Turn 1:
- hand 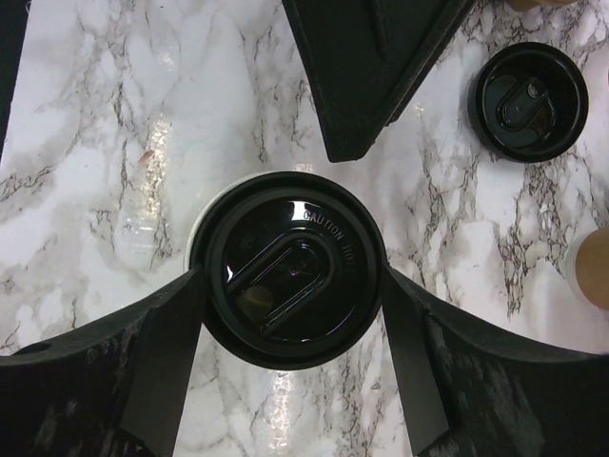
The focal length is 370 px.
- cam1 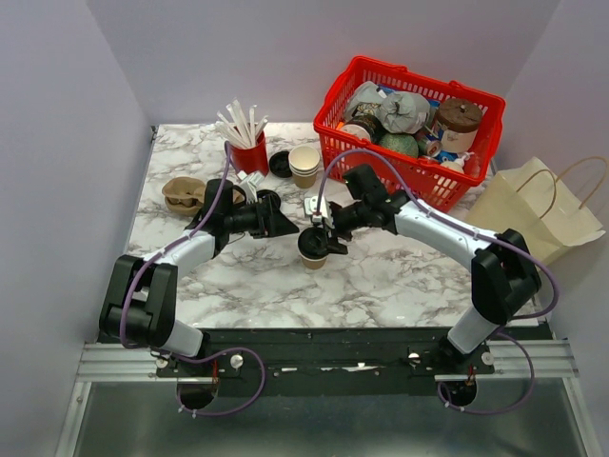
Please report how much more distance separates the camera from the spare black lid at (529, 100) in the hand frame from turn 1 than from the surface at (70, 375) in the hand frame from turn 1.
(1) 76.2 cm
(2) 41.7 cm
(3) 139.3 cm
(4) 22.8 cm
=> 4
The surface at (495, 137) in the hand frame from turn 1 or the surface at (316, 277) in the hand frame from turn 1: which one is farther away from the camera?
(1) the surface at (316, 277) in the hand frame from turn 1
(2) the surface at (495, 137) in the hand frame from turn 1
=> 2
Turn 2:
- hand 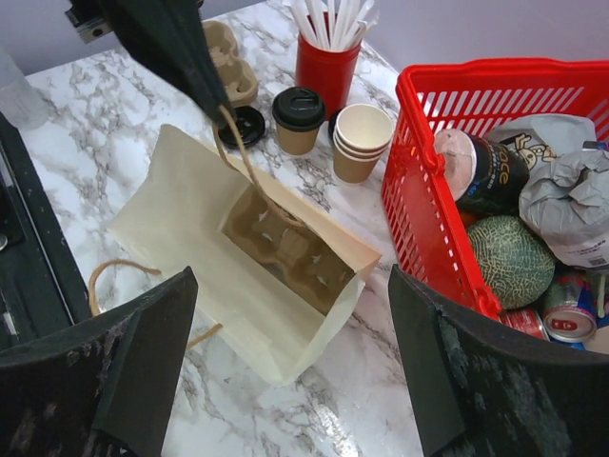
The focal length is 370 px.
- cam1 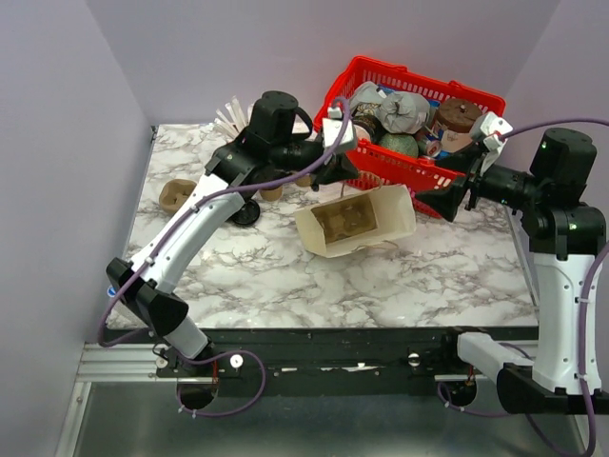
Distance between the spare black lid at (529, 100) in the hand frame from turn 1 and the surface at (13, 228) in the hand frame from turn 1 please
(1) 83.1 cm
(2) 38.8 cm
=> 2
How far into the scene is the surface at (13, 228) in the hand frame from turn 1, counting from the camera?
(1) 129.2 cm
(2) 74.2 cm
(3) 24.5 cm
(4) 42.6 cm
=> 3
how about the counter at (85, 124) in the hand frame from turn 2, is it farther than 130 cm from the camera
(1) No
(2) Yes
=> 1
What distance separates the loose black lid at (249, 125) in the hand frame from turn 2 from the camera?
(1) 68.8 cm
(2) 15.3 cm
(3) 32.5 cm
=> 1
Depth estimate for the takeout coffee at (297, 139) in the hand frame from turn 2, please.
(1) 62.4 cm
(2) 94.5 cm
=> 1
